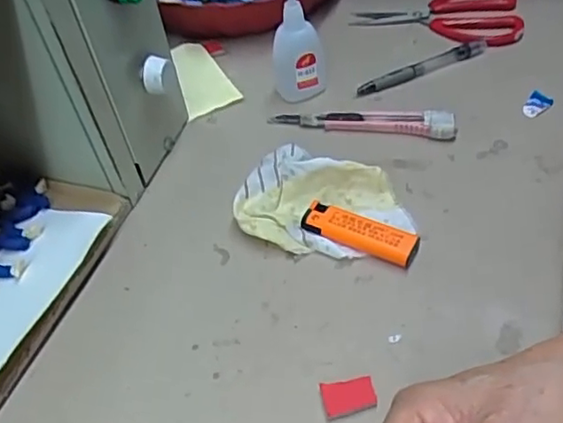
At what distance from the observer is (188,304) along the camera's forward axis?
40.1cm

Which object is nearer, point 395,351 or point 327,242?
point 395,351

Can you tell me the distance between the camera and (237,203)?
0.44 m

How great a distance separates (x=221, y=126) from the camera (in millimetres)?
520

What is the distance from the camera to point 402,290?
0.39 meters

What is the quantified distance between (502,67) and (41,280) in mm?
428

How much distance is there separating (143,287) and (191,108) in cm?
17.5

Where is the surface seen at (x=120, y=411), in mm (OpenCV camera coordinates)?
(-91, 114, 350)

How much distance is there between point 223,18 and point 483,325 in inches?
14.48

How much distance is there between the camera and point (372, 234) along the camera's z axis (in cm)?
40.3

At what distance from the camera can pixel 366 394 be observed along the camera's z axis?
1.102ft

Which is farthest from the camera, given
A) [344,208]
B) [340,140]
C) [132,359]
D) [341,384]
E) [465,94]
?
[465,94]

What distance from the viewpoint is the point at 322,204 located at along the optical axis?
0.43 metres

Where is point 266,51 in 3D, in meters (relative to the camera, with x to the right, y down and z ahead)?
(-0.013, -0.148, 0.579)

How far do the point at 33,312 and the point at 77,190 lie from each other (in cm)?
10.3

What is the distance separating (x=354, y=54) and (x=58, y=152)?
10.85 inches

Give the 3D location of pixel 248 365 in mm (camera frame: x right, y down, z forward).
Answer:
(-19, 92, 362)

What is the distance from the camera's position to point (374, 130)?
489 millimetres

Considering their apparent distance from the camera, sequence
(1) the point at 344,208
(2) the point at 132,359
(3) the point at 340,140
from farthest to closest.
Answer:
(3) the point at 340,140 > (1) the point at 344,208 > (2) the point at 132,359

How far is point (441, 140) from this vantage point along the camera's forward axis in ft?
1.55

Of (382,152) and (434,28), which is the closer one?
(382,152)

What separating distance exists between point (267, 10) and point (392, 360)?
351mm
